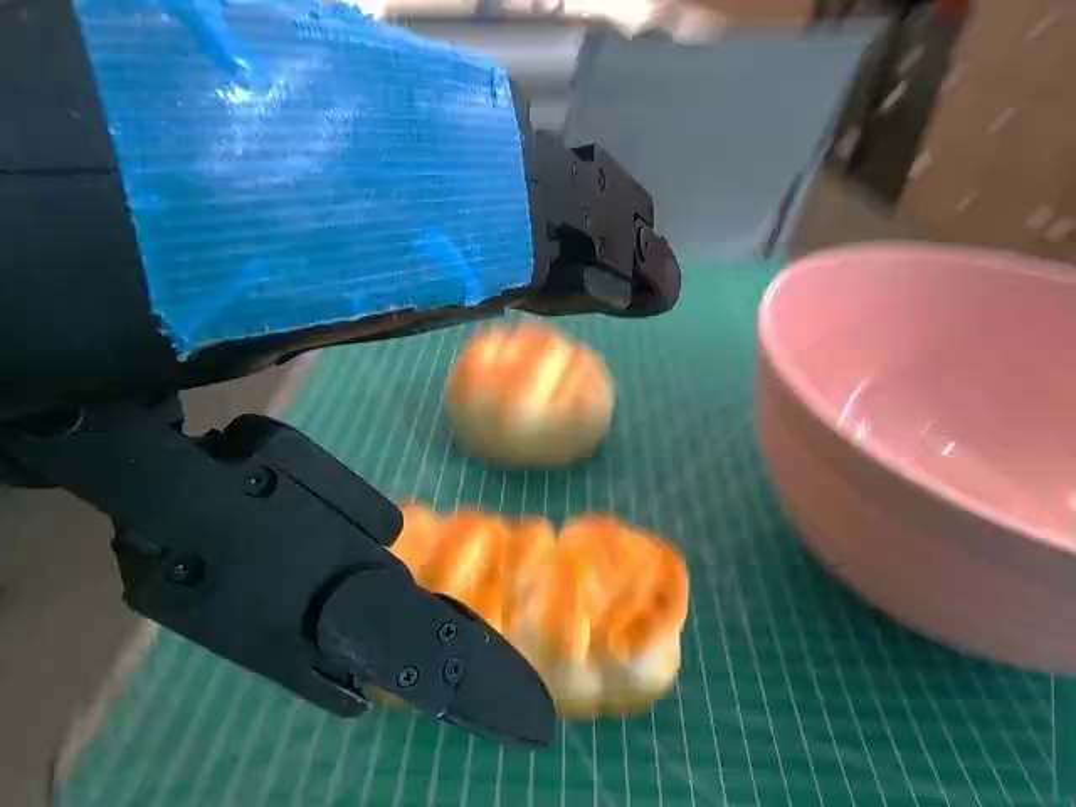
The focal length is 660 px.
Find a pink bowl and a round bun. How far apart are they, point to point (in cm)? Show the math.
Pink bowl: pixel (937, 441), depth ~ 30.8 cm
Round bun: pixel (530, 392), depth ~ 28.8 cm
Gap across the image ~ 19.3 cm
Depth gap = 30.8 - 28.8 = 2.0 cm
Straight-line distance = sqrt(gap across the image**2 + depth gap**2) = sqrt(19.3**2 + 2.0**2) = 19.4 cm
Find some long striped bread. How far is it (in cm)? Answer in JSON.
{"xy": [564, 602], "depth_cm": 19.8}
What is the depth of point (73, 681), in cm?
21.0
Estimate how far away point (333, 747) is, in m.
0.198
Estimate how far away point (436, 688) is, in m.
0.090
